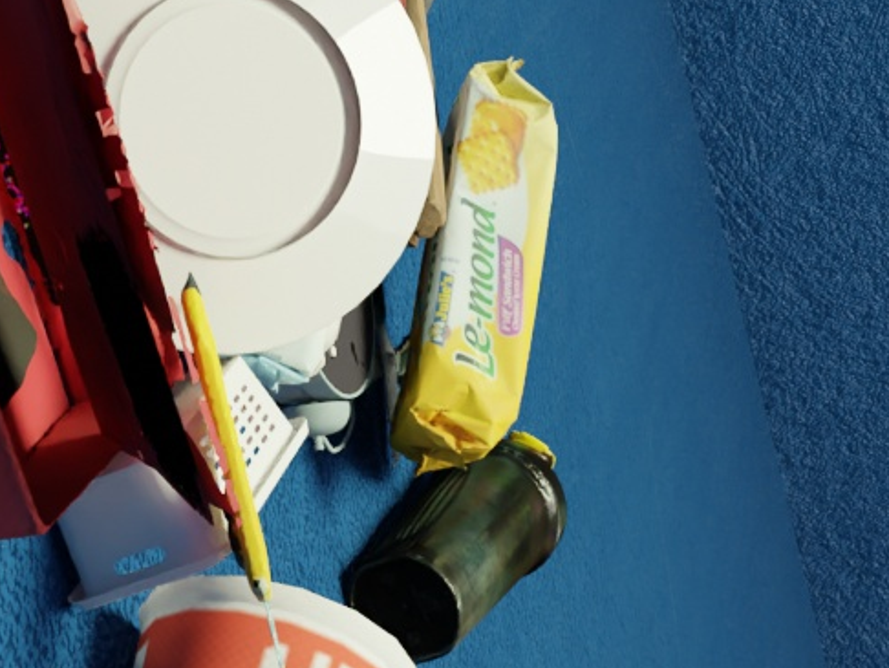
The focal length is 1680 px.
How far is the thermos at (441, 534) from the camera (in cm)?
106.4
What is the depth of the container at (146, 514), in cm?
73.4
